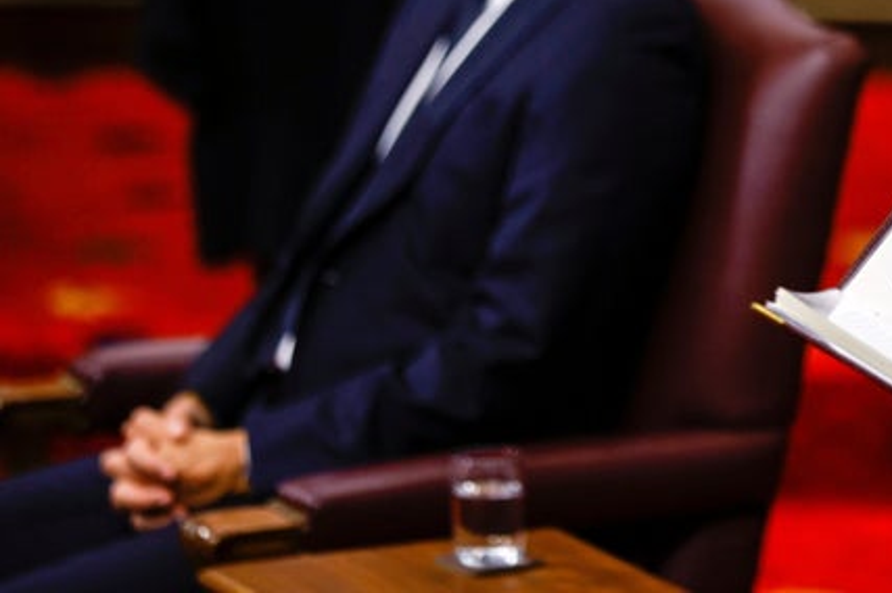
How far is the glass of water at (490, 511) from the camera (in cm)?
623.3
